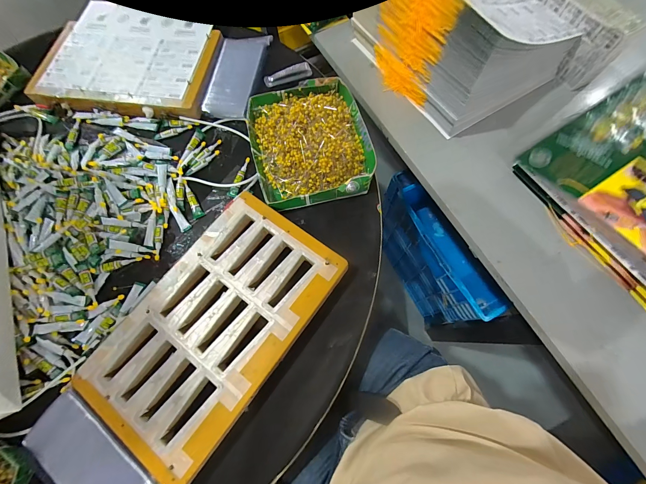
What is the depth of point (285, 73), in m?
0.633
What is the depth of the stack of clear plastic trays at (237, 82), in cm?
63.5
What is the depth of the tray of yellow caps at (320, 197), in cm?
54.9
